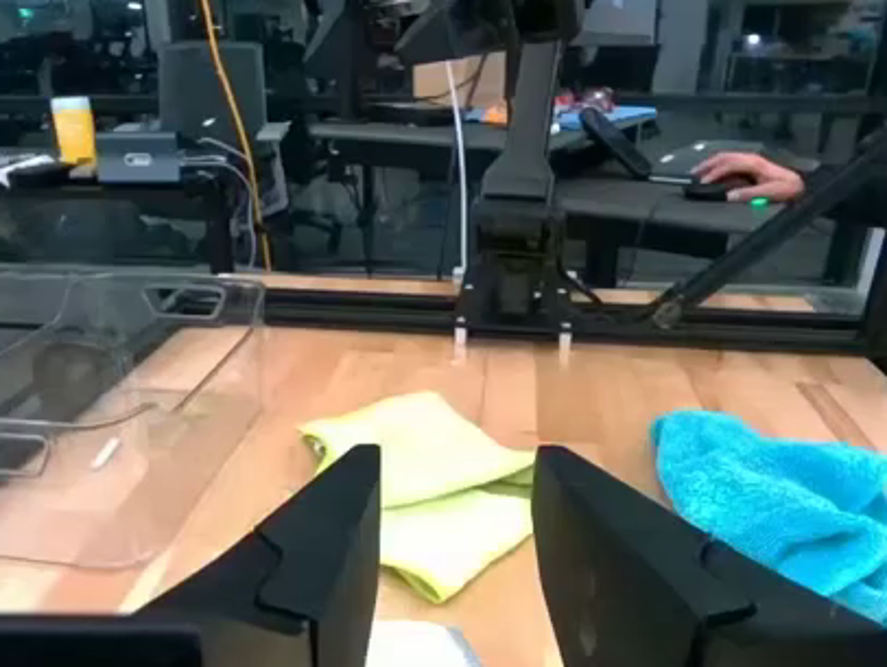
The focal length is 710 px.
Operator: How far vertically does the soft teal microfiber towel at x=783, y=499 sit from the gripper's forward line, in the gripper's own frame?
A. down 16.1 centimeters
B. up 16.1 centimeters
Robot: A. down 16.1 centimeters
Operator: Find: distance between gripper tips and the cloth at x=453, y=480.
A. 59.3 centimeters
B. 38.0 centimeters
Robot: B. 38.0 centimeters
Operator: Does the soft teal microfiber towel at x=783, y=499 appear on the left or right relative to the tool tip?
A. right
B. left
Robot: A. right
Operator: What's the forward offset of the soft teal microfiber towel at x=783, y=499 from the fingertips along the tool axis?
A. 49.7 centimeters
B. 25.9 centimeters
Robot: B. 25.9 centimeters
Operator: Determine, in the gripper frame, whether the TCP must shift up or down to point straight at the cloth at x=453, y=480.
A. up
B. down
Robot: B. down
